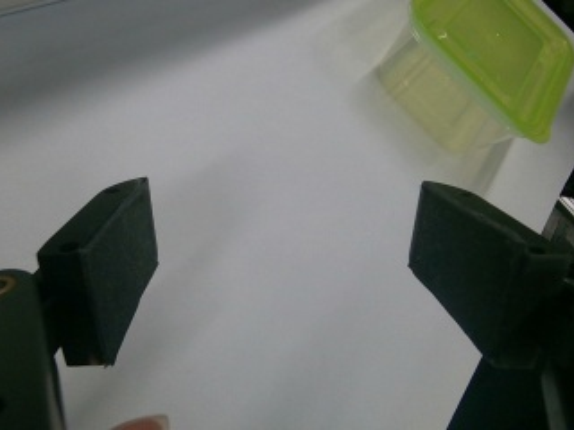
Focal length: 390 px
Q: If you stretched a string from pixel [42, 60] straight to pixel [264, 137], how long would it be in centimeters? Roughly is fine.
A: 11cm.
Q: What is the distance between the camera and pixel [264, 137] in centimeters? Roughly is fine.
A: 20cm.
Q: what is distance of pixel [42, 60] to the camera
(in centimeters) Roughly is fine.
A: 16cm.
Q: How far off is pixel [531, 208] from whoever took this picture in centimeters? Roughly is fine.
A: 29cm.
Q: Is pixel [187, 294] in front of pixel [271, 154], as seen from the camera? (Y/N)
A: Y.
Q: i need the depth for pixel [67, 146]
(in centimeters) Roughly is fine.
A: 15cm.
